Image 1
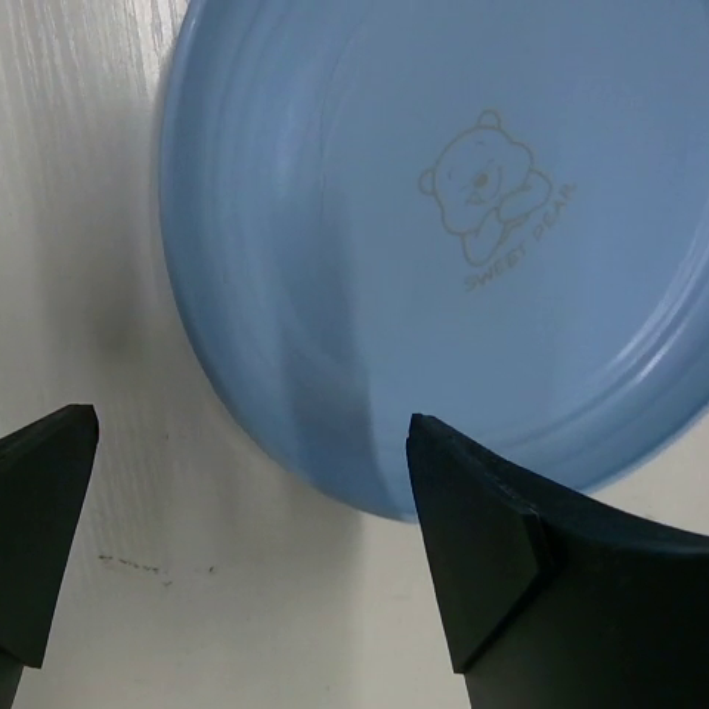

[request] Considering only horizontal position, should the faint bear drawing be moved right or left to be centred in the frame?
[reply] left
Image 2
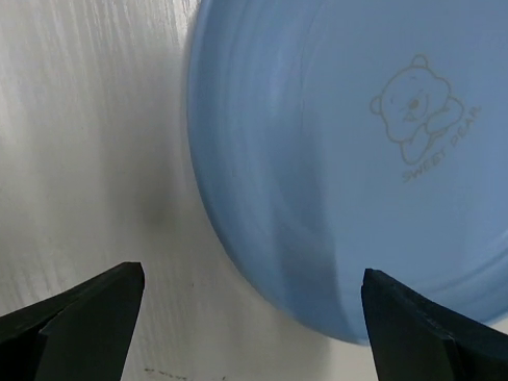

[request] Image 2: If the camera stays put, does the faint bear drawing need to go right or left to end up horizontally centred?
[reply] left
